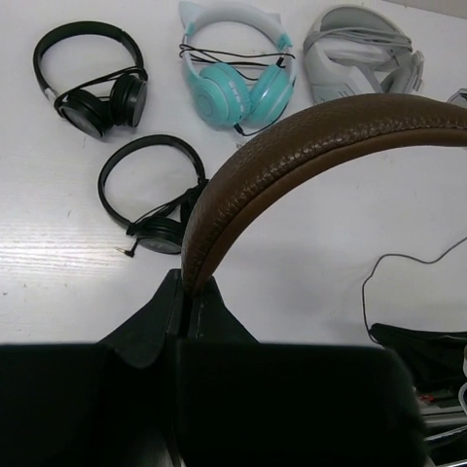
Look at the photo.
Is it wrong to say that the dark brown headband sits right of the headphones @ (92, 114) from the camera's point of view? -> no
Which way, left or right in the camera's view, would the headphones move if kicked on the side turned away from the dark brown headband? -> right
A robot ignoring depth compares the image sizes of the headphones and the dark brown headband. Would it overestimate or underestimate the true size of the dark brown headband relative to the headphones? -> overestimate
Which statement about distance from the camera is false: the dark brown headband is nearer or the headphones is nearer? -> the headphones is nearer
